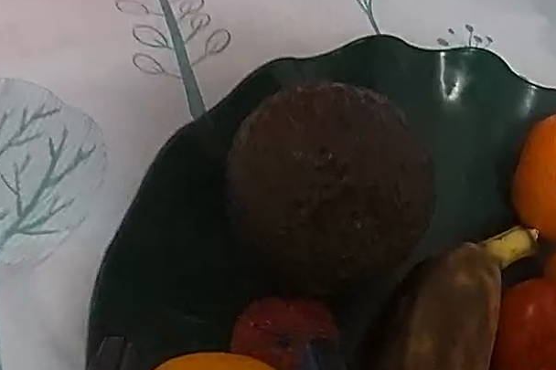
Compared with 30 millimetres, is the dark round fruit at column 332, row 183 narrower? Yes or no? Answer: No
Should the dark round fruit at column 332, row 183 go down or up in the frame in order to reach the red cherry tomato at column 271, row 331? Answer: down
